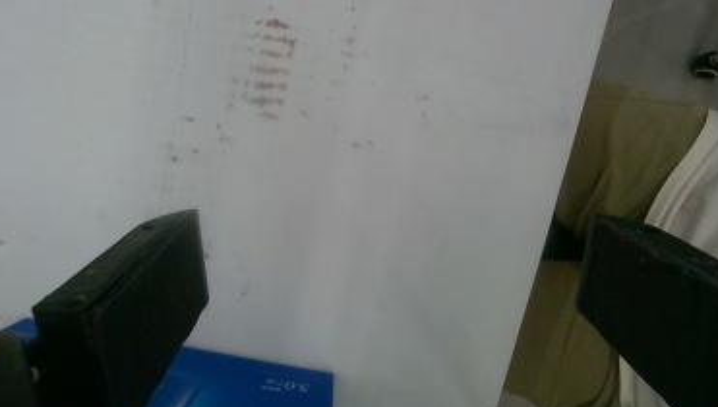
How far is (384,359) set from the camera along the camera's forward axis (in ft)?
1.088

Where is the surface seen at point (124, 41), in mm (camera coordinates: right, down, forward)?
(-169, -117, 296)

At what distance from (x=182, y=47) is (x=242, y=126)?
0.071 metres

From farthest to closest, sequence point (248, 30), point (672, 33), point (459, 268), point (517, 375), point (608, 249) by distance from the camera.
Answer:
point (672, 33) > point (517, 375) > point (459, 268) > point (248, 30) > point (608, 249)

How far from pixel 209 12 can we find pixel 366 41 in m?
0.115

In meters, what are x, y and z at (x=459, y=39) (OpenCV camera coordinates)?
(0.074, -0.120, 0.309)

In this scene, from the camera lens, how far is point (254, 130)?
30.8cm

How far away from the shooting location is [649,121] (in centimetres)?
42.4

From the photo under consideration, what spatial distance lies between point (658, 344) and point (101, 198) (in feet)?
1.112

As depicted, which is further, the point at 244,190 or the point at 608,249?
the point at 244,190

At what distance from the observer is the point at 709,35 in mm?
961

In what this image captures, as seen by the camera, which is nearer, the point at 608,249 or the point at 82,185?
the point at 608,249

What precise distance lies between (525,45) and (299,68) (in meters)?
0.168

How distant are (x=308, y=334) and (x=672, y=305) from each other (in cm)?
28.3

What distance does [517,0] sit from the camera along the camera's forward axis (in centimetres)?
30.9

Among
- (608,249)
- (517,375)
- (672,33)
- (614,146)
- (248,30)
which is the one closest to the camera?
(608,249)

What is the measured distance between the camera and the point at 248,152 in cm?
30.9

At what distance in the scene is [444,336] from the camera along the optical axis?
333mm

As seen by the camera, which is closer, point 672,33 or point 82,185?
point 82,185

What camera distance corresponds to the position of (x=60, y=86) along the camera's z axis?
0.974 ft

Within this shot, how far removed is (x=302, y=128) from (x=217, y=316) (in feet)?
0.517

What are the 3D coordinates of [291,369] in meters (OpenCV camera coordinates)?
(-0.051, 0.123, 0.312)

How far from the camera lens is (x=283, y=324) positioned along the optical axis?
12.76 inches
